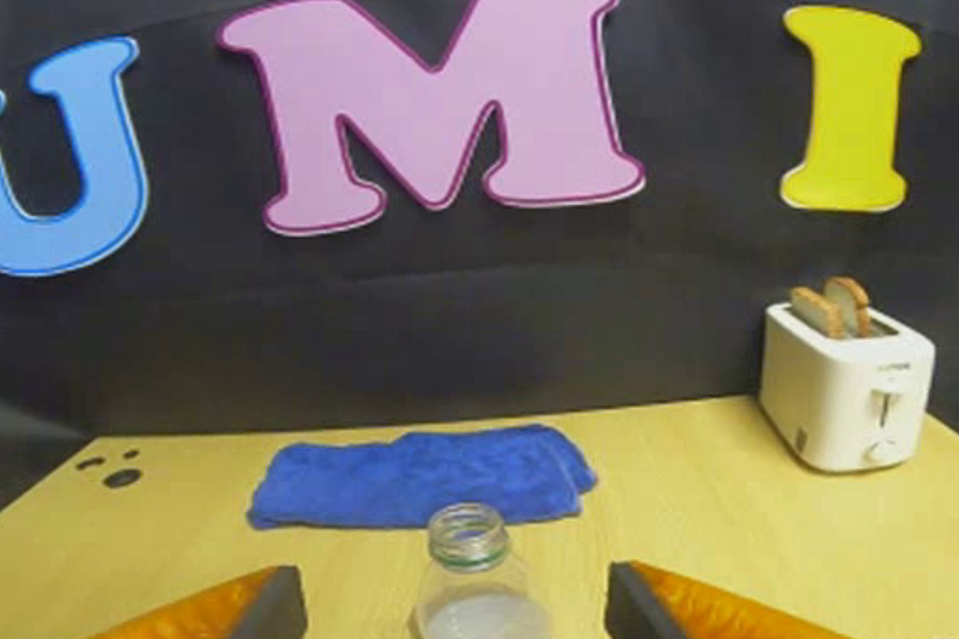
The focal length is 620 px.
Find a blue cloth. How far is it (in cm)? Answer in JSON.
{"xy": [338, 484], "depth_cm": 67.5}
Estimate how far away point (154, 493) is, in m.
0.739
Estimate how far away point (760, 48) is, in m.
0.489
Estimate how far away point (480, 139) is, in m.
0.586
